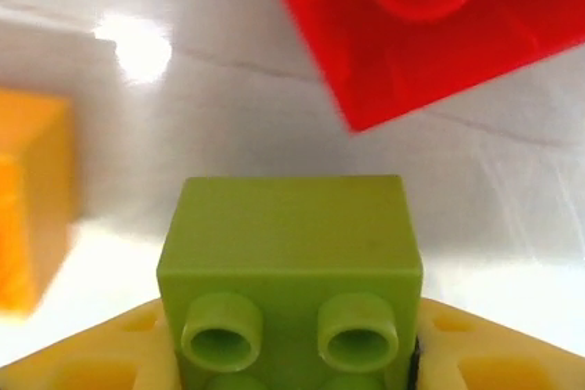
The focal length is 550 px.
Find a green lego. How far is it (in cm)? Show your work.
Location: (291, 277)
Edge pixels: (166, 314), (416, 314)
Size in the image = 416 - 166 = 250 px
Real size ≈ 3.2 cm
Depth = focal length * real size / size in the image = 550 * 3.2 / 250 = 7.0 cm
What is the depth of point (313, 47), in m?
0.062
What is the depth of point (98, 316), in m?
0.119
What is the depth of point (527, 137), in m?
0.093
